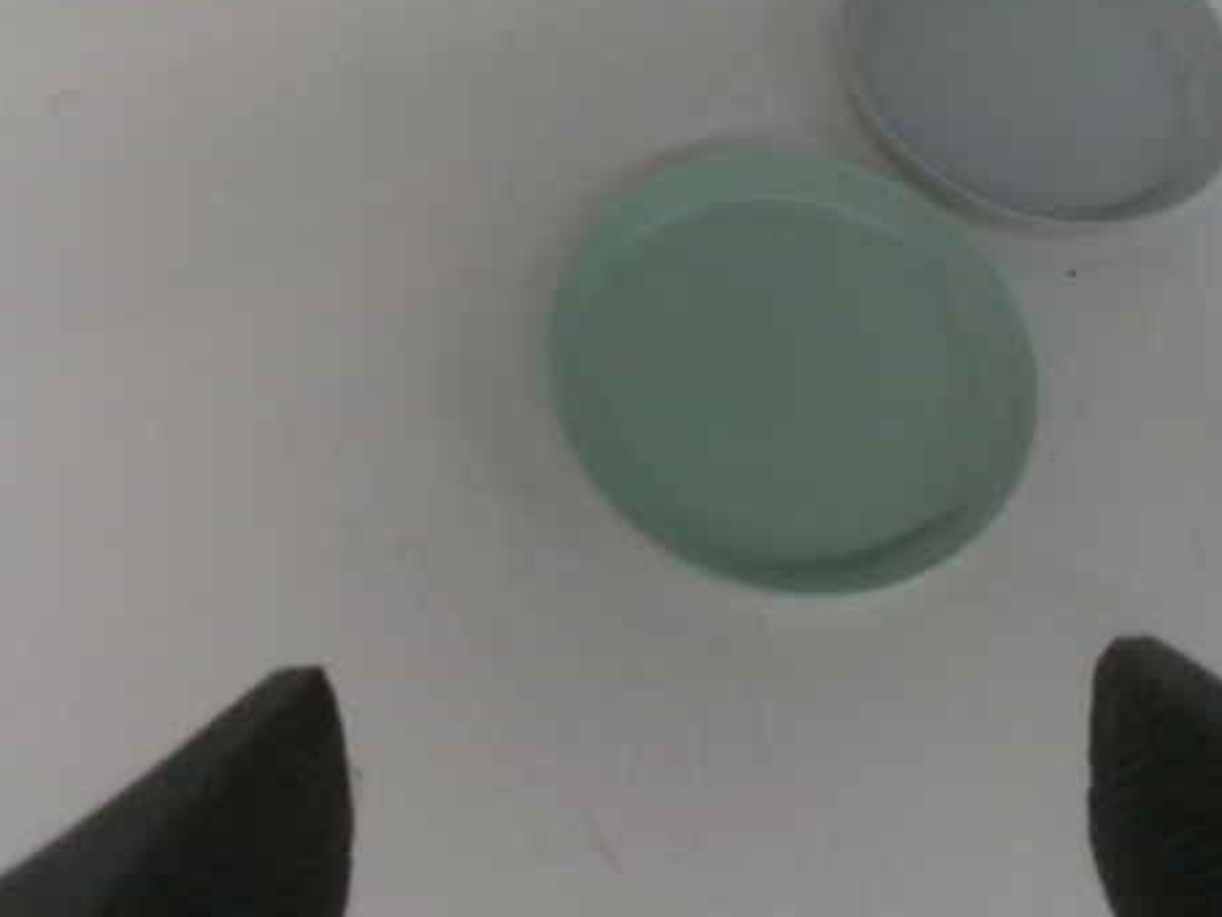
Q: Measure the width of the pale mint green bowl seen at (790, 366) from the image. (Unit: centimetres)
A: 18.2
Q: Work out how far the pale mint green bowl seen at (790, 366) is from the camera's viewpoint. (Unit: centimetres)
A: 46.4
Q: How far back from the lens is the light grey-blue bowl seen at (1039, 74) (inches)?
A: 23.0
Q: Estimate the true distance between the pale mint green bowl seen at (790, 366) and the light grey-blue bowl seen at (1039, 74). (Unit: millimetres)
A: 228
